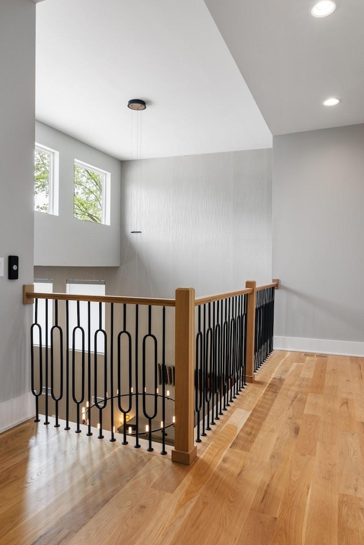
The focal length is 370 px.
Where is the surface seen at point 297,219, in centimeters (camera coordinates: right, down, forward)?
(142, -65, 459)

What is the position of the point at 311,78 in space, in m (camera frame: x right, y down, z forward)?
(1.13, -1.71, 3.26)

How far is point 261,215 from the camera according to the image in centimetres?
598

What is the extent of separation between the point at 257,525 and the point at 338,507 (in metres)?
0.38

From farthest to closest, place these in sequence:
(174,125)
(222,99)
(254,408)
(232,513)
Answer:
(174,125) > (222,99) > (254,408) > (232,513)

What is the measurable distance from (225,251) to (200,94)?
8.80 ft

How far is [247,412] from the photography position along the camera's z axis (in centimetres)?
263

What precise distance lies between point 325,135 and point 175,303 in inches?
138

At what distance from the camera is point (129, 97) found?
14.1 feet

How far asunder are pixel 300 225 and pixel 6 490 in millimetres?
3975

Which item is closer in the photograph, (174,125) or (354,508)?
(354,508)

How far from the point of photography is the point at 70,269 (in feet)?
22.2

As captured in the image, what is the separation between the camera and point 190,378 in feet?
6.44

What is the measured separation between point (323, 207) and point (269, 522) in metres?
3.71

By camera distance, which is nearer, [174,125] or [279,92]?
[279,92]

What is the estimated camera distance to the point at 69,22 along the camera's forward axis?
9.94 feet

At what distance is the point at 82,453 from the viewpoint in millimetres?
2008

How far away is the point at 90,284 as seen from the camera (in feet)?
22.8

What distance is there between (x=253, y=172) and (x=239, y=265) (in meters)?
1.53

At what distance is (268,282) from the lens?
6159mm

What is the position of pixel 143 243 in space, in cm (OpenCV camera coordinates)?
(-71, -53, 680)

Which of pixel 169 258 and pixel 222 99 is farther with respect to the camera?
pixel 169 258

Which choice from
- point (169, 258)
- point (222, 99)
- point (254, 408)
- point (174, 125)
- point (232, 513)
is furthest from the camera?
point (169, 258)
